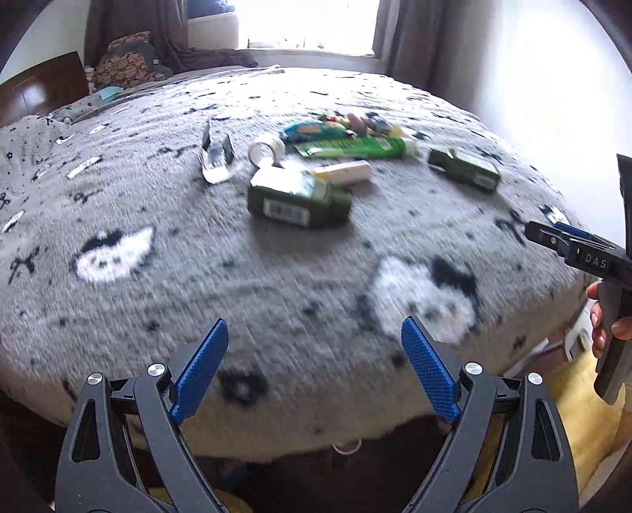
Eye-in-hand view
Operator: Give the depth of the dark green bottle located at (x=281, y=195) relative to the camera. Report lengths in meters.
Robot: It's about 0.174 m away.
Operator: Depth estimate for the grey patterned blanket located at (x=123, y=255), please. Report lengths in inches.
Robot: About 6.0 in.
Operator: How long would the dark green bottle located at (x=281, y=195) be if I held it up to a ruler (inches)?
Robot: It's 3.2 in long.
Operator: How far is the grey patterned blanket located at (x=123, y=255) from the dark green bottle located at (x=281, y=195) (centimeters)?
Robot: My estimate is 14.1 cm.
